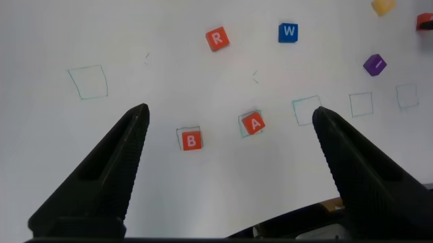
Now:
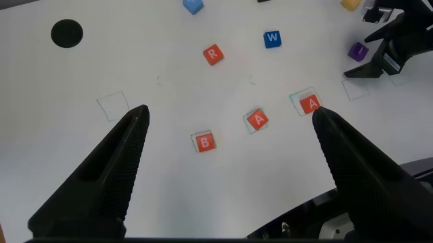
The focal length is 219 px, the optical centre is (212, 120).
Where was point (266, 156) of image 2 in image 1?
[254, 163]
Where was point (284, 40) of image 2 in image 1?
[301, 36]
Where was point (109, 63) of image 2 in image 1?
[88, 27]
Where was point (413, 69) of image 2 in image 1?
[423, 94]
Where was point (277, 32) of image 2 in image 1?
[296, 25]
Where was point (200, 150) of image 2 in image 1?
[185, 149]
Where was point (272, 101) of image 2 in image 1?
[273, 105]
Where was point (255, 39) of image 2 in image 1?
[269, 29]
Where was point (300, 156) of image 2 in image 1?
[289, 168]
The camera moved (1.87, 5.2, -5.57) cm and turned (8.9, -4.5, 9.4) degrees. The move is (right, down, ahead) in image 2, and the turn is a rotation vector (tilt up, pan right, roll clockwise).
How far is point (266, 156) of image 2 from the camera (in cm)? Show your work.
Match in image 1: (254, 163)
Lens distortion: small
Corrected for the turn = (254, 163) rotated by (-8.9, 4.5, -9.4) degrees = (284, 191)
Disparity in y = 191 - 156 = 35 px
Pixels from centre = 191 - 120 = 71 px
Depth = (focal length * move down - pixels from centre * move ahead) / disparity = (219 * 5.2 - 71 * (-5.57)) / 35 = (1138.8 - (-395.47)) / 35 = 1534.27 / 35 = 43.8 cm
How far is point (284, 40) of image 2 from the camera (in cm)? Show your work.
Match in image 1: (301, 36)
Lens distortion: small
Corrected for the turn = (301, 36) rotated by (-8.9, 4.5, -9.4) degrees = (304, 57)
Disparity in x = 304 - 284 = 20 px
Pixels from centre = 304 - 212 = 92 px
Depth = (focal length * move right - pixels from centre * move ahead) / disparity = (219 * 1.87 - 92 * (-5.57)) / 20 = (409.53 - (-512.44)) / 20 = 921.97 / 20 = 46.1 cm
